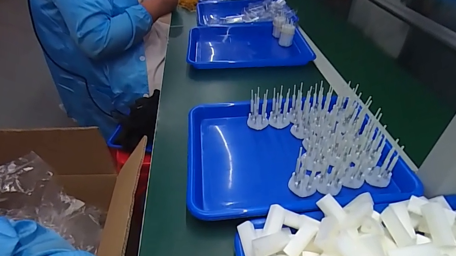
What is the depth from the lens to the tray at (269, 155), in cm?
45.6
